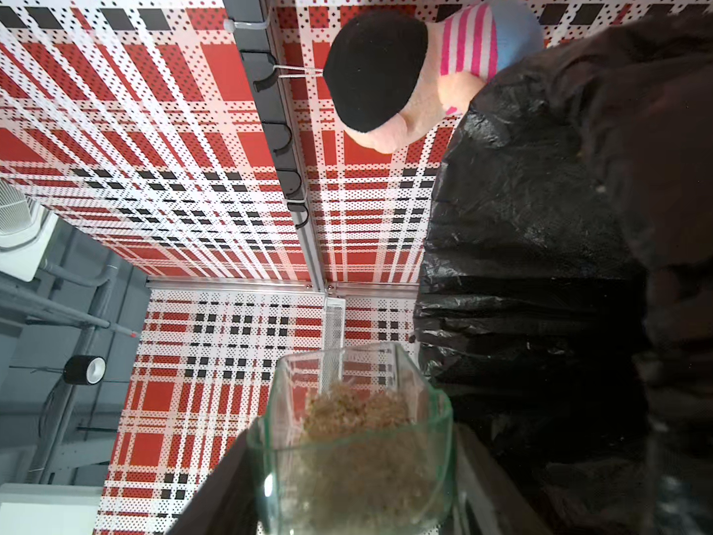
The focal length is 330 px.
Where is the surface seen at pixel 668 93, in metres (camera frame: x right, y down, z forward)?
(0.074, -0.039, 0.080)

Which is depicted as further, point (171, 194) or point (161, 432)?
point (161, 432)

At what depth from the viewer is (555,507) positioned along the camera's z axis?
0.633 feet

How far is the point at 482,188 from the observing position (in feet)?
0.799

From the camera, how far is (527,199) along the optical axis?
0.801 ft

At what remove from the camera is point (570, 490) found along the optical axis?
0.653 feet

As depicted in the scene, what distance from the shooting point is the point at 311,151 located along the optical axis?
48.2 cm

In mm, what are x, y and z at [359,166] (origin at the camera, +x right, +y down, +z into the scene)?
(5, -146, 514)

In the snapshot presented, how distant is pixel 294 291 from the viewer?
0.961 meters

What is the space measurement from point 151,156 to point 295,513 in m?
0.549

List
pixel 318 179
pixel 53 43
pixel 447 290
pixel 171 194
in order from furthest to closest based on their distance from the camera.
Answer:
pixel 171 194, pixel 318 179, pixel 53 43, pixel 447 290

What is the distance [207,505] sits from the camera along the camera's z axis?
6.8 centimetres

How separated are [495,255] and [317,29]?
10.36 inches

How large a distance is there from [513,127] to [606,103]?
0.311 ft

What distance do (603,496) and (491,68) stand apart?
0.898ft

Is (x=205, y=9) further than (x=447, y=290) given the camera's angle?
Yes

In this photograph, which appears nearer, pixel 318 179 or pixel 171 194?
pixel 318 179

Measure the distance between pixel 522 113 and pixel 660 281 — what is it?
4.50 inches

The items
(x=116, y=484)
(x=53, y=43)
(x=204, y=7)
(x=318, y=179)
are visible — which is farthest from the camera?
(x=116, y=484)

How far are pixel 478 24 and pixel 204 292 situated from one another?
0.945 metres

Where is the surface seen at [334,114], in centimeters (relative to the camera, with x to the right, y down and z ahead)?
(-2.8, -18.2, 42.3)

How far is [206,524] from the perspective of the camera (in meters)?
0.063

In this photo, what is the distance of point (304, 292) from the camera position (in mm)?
961
